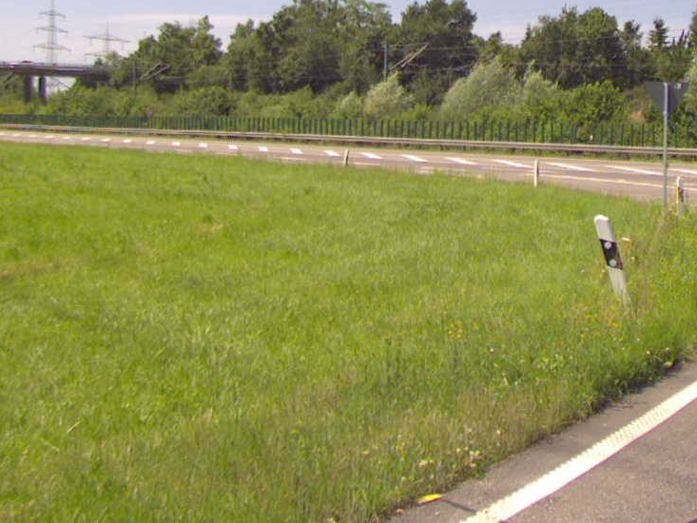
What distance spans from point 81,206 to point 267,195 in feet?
15.6

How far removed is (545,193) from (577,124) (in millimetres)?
27118

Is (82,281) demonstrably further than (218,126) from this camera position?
No

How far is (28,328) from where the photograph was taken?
9518mm

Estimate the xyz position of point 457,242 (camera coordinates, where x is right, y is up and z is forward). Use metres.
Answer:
(1.85, 0.31, 15.76)

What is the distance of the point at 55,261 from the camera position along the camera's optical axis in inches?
512

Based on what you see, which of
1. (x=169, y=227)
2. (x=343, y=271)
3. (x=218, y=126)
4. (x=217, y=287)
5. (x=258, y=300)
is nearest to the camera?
(x=258, y=300)

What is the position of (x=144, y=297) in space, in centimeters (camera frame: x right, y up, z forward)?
(-226, -36, 1089)

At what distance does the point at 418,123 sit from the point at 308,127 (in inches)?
376

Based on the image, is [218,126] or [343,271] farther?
[218,126]

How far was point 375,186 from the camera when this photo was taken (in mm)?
31894

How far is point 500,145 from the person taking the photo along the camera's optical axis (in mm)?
55142

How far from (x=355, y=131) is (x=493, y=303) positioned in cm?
5657

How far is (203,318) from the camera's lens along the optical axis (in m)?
9.96

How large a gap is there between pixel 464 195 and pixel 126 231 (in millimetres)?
12457

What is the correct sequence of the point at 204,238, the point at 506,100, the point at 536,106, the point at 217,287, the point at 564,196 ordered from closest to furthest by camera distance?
the point at 217,287
the point at 204,238
the point at 564,196
the point at 536,106
the point at 506,100

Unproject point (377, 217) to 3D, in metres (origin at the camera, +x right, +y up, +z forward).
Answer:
(0.66, 0.97, 21.13)

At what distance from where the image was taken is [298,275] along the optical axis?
12604 mm

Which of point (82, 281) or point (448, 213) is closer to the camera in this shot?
point (82, 281)

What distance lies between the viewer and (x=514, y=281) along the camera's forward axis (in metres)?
11.6

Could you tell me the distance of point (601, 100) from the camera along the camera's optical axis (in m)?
53.3

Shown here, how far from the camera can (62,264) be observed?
13052 millimetres

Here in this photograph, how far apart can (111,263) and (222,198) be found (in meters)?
10.4
